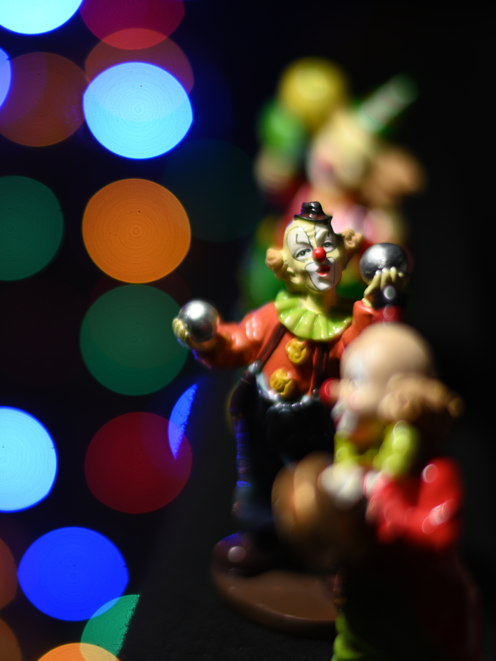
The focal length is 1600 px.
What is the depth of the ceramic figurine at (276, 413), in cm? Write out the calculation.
Edge pixels: (317, 201), (232, 603)
Physical size ~ 13.2 cm
Apparent size = sqrt((317 - 232)**2 + (603 - 201)**2) = 411 px
Depth = focal length * physical size / apparent size = 1600 * 13.2 / 411 = 51.4 cm
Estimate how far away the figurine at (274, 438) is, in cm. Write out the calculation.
Edge pixels: (317, 202), (233, 604)
Physical size ~ 13.2 cm
Apparent size = sqrt((317 - 233)**2 + (604 - 202)**2) = 411 px
Depth = focal length * physical size / apparent size = 1600 * 13.2 / 411 = 51.4 cm
